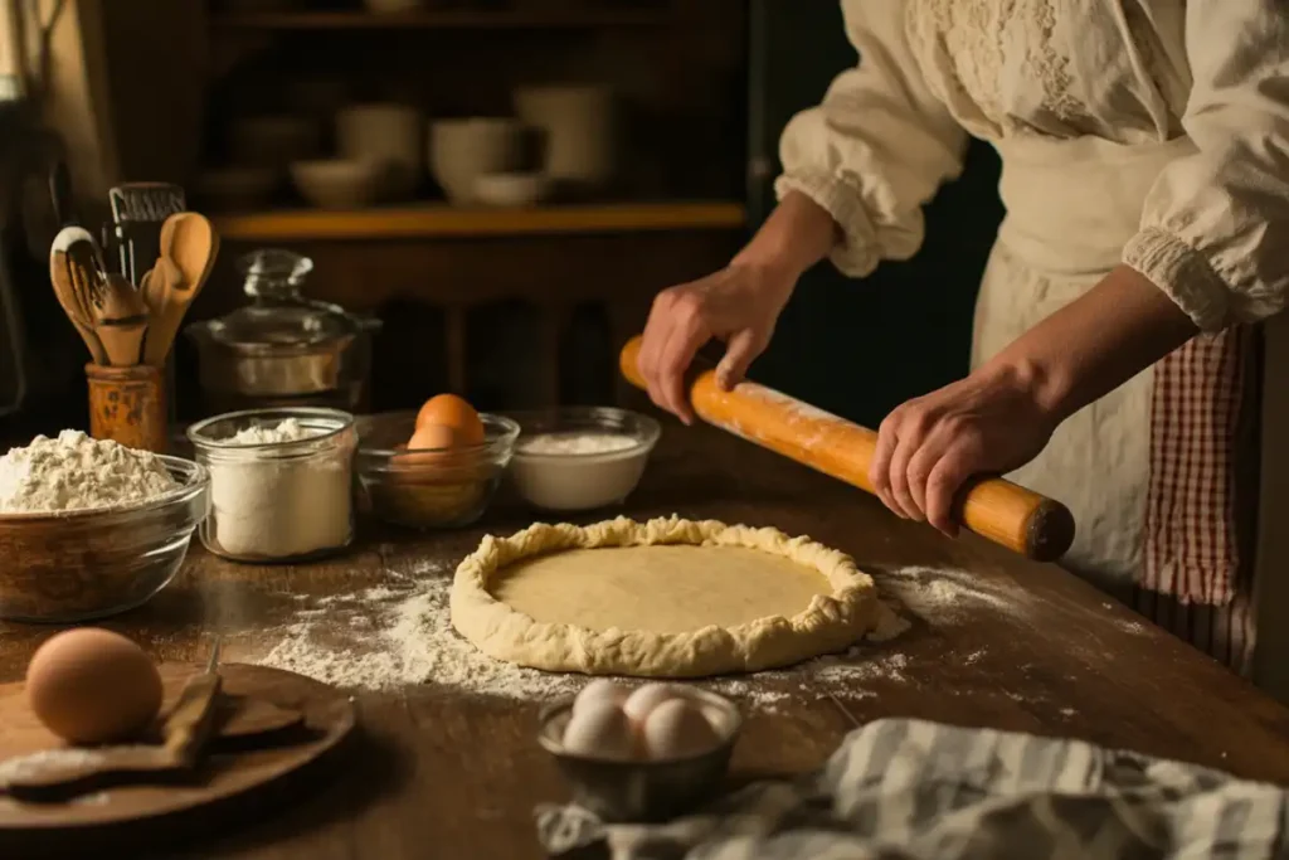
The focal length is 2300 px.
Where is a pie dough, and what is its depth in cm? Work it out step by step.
Pixel: (660, 598)
Edges: (451, 594), (876, 602)
Apparent size = sqrt((876 - 451)**2 + (602 - 594)**2) = 425 px
Actual size ~ 30.8 cm
Distance from the camera = focal length * actual size / apparent size = 2300 * 30.8 / 425 = 166.7 cm
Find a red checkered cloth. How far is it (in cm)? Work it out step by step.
Pixel: (1197, 471)
Edges: (1187, 602), (1209, 336)
Apparent size = sqrt((1209 - 1187)**2 + (602 - 336)**2) = 267 px
Actual size ~ 22.0 cm
Distance from the camera = focal length * actual size / apparent size = 2300 * 22.0 / 267 = 189.5 cm
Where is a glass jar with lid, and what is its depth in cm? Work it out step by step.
Pixel: (282, 343)
Edges: (186, 333), (370, 354)
Apparent size = sqrt((370 - 186)**2 + (354 - 333)**2) = 185 px
Actual size ~ 16.0 cm
Distance from the camera = focal length * actual size / apparent size = 2300 * 16.0 / 185 = 198.9 cm
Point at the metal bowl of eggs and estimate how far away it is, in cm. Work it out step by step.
Pixel: (641, 747)
Edges: (538, 742), (734, 747)
Apparent size = sqrt((734 - 538)**2 + (747 - 742)**2) = 196 px
Actual size ~ 11.4 cm
Distance from the camera = focal length * actual size / apparent size = 2300 * 11.4 / 196 = 133.8 cm
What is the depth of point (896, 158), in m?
2.142
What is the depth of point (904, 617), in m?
1.665
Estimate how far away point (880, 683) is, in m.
1.540
